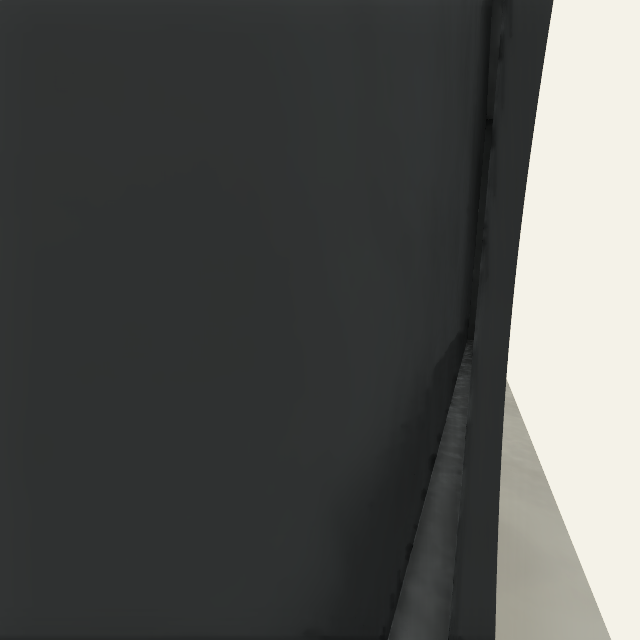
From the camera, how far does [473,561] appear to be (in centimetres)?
3.2

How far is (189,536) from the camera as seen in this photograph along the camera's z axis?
0.324 ft

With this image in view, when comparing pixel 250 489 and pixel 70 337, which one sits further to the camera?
pixel 250 489

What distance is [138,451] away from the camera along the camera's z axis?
0.266ft

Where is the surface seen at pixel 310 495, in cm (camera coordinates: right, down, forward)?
(-0.6, 10.4, 17.6)

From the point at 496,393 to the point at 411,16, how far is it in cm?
41.2

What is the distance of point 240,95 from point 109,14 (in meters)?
0.04

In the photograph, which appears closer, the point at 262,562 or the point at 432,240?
the point at 262,562

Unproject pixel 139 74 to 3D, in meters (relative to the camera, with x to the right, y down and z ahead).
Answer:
(-0.045, -0.061, 0.074)

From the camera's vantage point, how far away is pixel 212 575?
0.359 ft

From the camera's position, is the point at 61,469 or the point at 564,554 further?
the point at 564,554

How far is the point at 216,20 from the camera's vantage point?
3.64 inches

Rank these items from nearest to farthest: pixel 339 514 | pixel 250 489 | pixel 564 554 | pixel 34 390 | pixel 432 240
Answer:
pixel 34 390, pixel 250 489, pixel 339 514, pixel 432 240, pixel 564 554

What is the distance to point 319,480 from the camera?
0.19m

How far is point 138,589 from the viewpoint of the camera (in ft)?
0.28

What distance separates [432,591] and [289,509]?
0.56 metres

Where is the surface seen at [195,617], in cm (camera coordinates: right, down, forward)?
(-4.3, 10.4, 10.4)

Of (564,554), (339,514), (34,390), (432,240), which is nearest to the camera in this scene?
(34,390)

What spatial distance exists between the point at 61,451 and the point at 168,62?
10.0cm

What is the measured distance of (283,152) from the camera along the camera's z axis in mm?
128

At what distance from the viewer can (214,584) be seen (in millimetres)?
111

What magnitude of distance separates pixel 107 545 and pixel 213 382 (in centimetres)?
4.8
